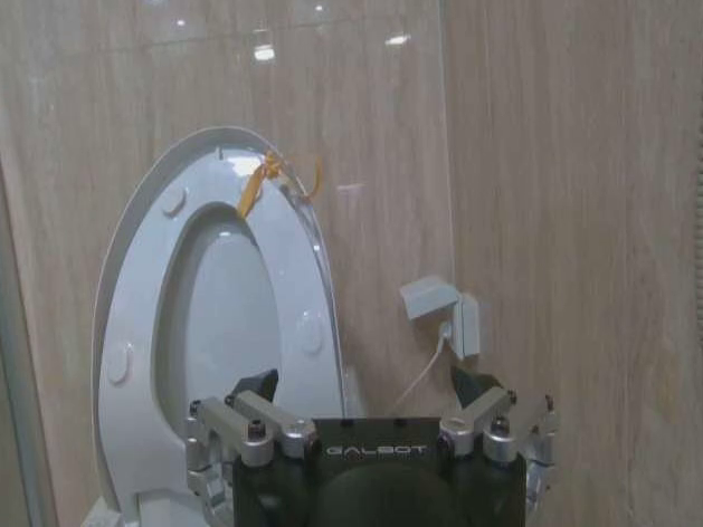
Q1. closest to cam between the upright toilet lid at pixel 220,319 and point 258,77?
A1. upright toilet lid at pixel 220,319

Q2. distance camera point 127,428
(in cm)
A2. 53.8

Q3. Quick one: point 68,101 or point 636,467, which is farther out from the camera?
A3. point 68,101

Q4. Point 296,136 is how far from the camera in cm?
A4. 87.8

